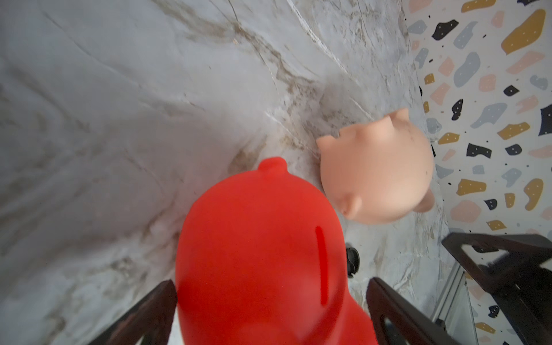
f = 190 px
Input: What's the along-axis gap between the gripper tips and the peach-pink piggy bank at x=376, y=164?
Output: 3.6 inches
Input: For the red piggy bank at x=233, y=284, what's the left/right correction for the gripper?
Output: left by 0.6 inches
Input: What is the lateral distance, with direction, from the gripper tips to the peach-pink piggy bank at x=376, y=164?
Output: right by 3.5 inches
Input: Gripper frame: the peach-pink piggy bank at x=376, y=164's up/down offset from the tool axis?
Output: up by 0.9 inches
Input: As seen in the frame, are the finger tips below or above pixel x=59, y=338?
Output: above
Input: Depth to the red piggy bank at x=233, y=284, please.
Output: 3.1 inches
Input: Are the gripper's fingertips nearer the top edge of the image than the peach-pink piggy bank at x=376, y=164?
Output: no
